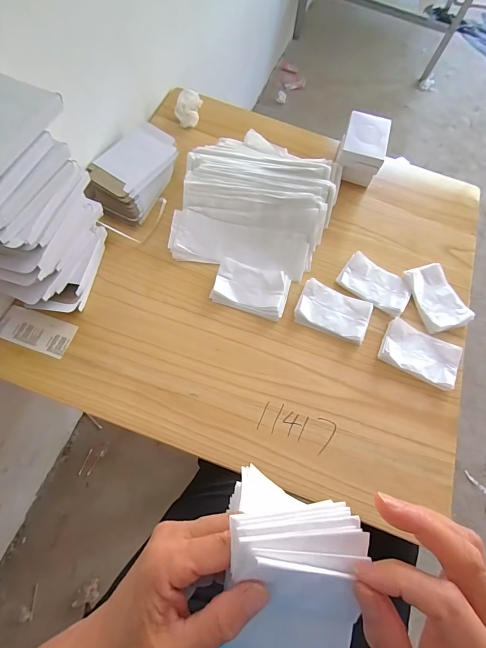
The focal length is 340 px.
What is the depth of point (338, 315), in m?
0.612
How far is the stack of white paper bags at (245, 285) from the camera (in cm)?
62.3
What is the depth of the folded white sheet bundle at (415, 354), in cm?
59.8
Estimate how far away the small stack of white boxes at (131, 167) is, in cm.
68.2
